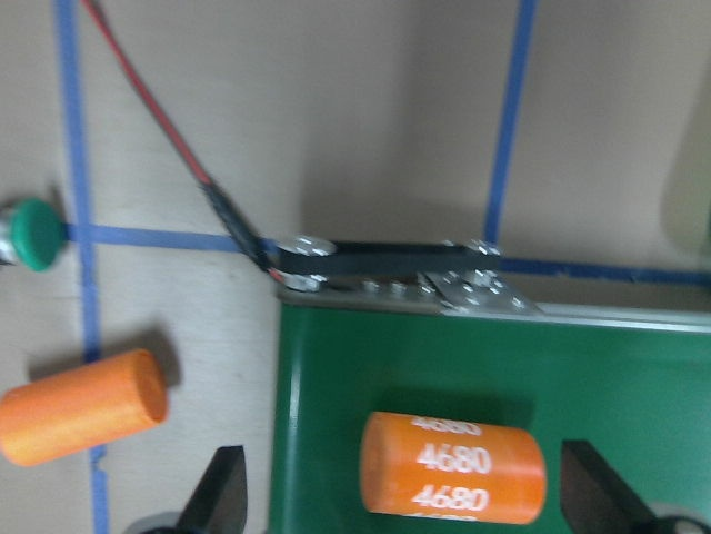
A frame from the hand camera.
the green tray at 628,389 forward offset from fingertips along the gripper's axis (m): 0.125
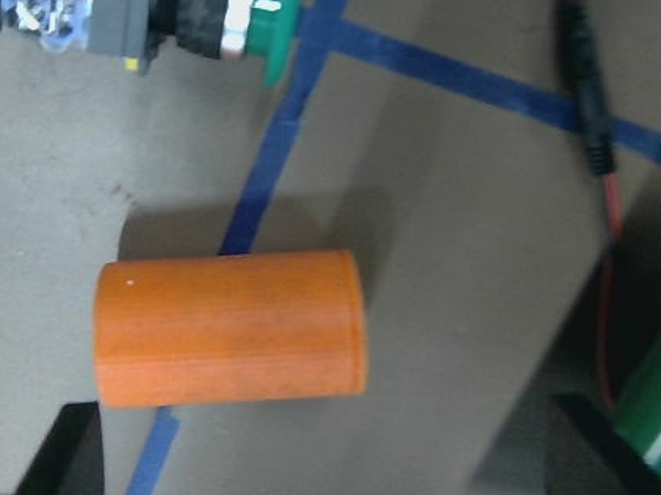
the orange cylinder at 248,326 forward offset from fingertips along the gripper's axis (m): 0.058
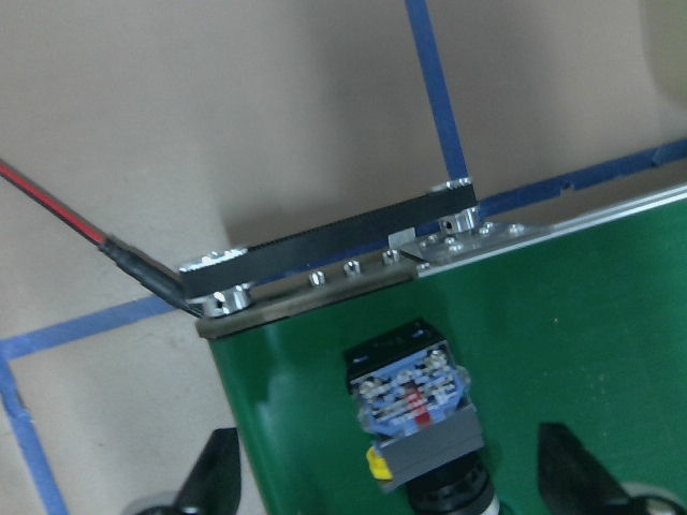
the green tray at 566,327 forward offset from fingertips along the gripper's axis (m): 0.032
